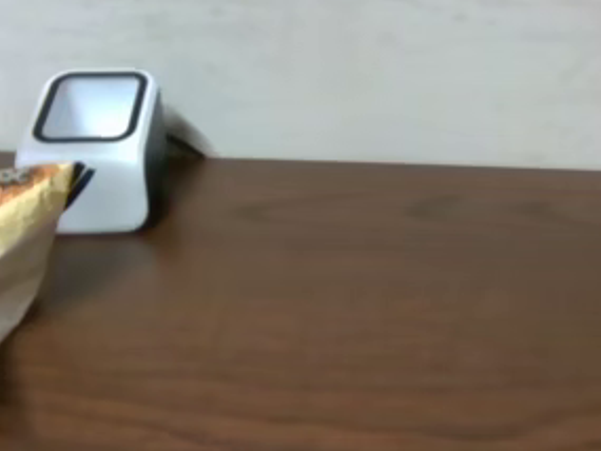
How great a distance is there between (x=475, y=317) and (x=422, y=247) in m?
0.088

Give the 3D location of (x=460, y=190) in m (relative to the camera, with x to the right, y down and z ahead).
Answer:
(0.133, -0.029, 0.555)

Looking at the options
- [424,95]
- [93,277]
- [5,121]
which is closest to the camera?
[93,277]

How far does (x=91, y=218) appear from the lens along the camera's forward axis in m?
0.508

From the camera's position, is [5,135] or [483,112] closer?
[483,112]

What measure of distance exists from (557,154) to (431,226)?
0.163 meters

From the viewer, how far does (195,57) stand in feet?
1.954

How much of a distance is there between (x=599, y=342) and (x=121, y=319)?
0.920 ft

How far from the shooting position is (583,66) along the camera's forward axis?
542 millimetres

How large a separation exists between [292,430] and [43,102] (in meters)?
0.332

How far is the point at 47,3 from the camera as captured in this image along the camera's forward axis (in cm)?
59.5

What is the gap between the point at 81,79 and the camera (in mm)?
551

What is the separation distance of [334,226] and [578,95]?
0.784ft

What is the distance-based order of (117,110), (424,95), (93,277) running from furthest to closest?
(424,95) → (117,110) → (93,277)

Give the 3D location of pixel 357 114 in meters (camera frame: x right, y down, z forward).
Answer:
(0.051, -0.095, 0.594)

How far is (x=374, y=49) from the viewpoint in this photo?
56.7 cm

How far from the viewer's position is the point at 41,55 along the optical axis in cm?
61.7

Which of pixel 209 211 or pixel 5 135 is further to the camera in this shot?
pixel 5 135

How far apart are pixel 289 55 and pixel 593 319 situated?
329 millimetres

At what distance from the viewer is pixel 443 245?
0.475 meters

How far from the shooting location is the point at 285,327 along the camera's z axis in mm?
403

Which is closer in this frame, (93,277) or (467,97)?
(93,277)

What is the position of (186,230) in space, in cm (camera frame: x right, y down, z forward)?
(-8.0, 0.5, 51.6)
